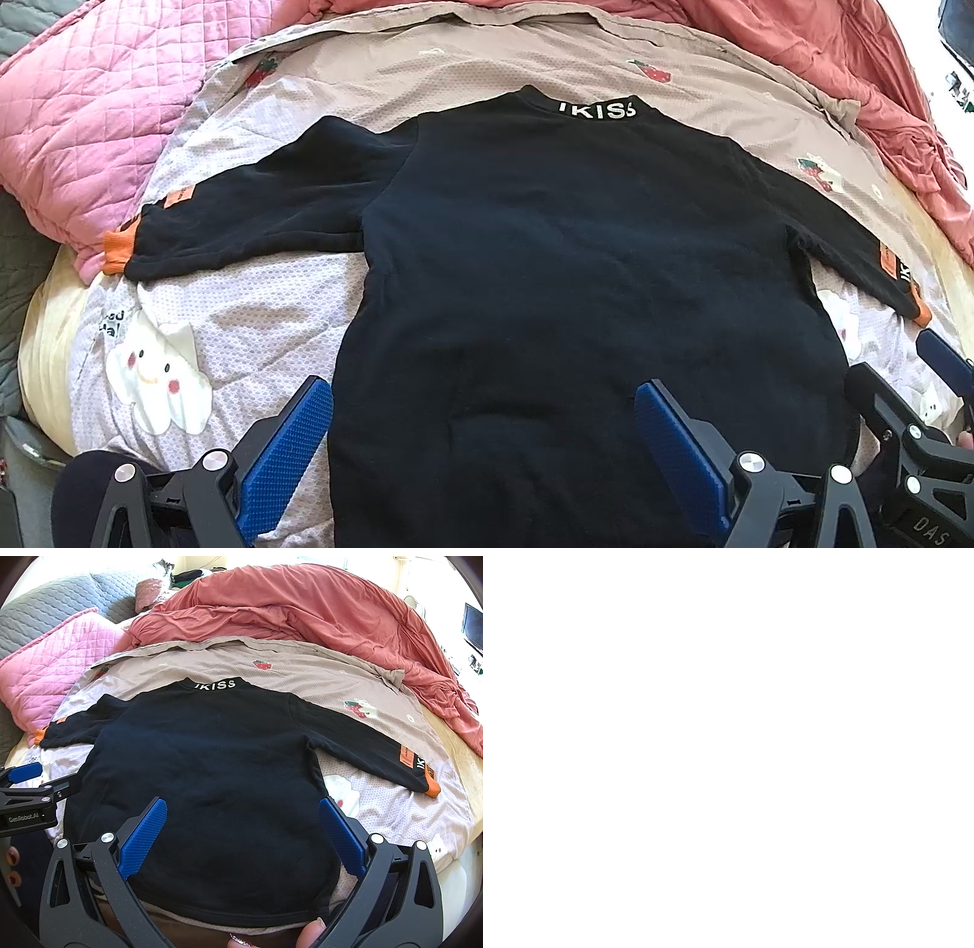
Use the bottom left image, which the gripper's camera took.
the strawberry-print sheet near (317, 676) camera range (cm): 47.4
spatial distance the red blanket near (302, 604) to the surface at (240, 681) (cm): 46.3
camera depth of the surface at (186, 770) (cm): 26.8
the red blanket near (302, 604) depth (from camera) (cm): 52.3
